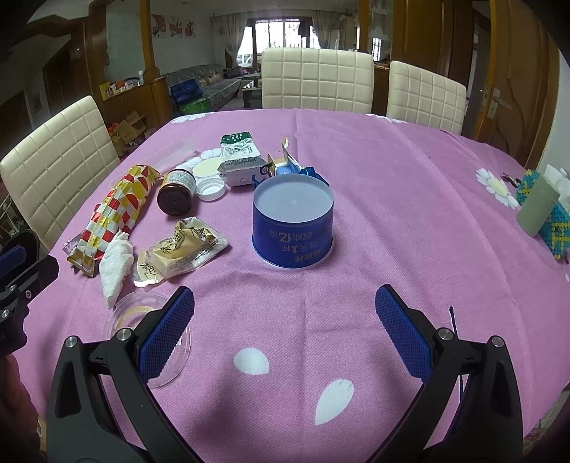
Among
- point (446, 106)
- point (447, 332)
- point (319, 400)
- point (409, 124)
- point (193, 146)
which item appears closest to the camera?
point (447, 332)

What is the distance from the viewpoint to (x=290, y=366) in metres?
0.14

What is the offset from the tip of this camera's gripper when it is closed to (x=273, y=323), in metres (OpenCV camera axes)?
(-0.009, 0.037, 0.030)

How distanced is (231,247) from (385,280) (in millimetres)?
151

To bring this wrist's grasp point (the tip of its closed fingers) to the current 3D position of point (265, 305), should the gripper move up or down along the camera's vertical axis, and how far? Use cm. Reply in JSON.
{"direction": "down", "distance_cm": 2.6}

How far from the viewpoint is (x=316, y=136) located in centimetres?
40.6

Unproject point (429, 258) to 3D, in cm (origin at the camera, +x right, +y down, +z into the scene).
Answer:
(15.6, 3.1, 19.8)

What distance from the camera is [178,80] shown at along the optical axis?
2.81 m

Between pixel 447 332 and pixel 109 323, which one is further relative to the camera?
pixel 109 323

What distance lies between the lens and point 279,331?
15.5cm

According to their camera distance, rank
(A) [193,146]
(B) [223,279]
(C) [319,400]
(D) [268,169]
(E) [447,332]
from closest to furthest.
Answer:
(E) [447,332] → (C) [319,400] → (B) [223,279] → (D) [268,169] → (A) [193,146]

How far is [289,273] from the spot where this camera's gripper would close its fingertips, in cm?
6.3

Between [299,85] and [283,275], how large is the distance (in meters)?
0.71

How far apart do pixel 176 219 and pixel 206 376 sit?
18.3cm

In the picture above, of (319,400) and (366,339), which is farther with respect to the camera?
(366,339)

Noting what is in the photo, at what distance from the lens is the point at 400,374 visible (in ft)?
0.40

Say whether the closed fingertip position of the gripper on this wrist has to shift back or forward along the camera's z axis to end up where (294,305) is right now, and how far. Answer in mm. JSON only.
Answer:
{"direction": "forward", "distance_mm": 42}

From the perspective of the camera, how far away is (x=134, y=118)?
1698mm

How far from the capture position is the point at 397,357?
13.3cm

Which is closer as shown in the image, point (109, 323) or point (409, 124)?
point (109, 323)

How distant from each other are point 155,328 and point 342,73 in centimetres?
82.0

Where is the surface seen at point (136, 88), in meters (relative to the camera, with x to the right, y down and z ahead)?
(-1.529, -1.455, 1.530)

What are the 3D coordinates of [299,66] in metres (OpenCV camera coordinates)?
(0.050, -0.555, 0.603)

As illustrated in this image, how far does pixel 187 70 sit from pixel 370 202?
4560 mm

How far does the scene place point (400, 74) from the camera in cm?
57.1

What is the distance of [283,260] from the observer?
0.19 metres

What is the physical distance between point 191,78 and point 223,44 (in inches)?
77.80
